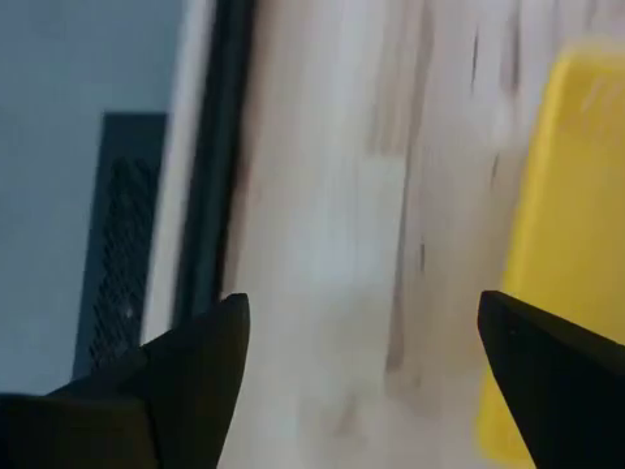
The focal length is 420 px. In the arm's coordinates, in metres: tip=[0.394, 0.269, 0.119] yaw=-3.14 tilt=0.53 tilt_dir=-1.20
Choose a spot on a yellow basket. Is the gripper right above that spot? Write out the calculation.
Yellow basket: pixel (623, 255)
Going straight down, the gripper lands at: (390, 306)
Gap right in the image ≈ 0.112 m
Gap up in the image ≈ 0.025 m
Image right, in the arm's axes = (cos(yaw), sin(yaw)) = (cos(-3.14), sin(-3.14)) = (-1.000, -0.002)
Image up, in the arm's axes = (-sin(yaw), cos(yaw)) = (0.002, -1.000)
Move = gap right × image right + gap up × image up = 0.112 × (-1.000, -0.002) + 0.025 × (0.002, -1.000) = (-0.112, -0.025) m
Target = tip + move = (0.394, 0.269) + (-0.112, -0.025) = (0.282, 0.244) m
Distance to move = √((-0.112)² + (-0.025)²) = 0.115 m
Lined up (within 0.02 m)? 0.115 ≥ 0.02, so no
